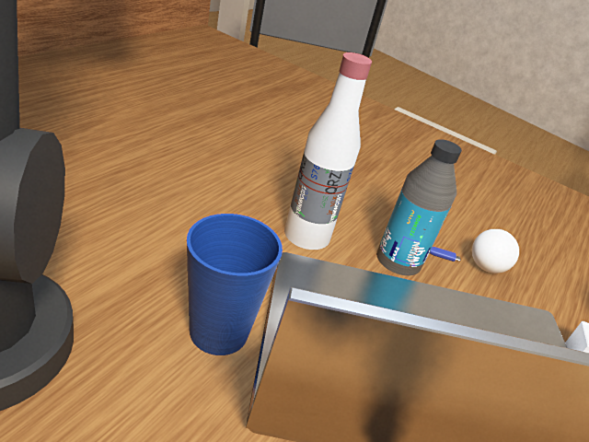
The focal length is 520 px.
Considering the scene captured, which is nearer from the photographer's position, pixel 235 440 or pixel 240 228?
pixel 235 440

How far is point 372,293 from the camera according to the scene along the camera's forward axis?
1.891 feet

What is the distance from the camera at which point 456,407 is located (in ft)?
1.089

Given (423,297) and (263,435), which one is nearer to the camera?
(263,435)

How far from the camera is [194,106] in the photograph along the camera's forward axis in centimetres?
88.1

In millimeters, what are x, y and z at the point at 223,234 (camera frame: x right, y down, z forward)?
(-65, 12, 474)

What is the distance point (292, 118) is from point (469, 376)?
0.692m

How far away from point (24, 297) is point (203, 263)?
0.138 metres

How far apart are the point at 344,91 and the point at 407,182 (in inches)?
5.08

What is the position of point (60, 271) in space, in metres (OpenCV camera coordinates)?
(-0.237, 0.051, 0.523)

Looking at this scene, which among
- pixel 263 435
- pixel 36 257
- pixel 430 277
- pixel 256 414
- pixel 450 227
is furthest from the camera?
pixel 450 227

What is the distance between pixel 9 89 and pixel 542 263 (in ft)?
2.200

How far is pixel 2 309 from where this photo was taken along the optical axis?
37.7 centimetres

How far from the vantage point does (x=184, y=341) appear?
1.594 feet

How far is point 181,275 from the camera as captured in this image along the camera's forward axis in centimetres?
55.3

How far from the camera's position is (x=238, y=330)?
1.510ft

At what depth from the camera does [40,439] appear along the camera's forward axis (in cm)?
38.6
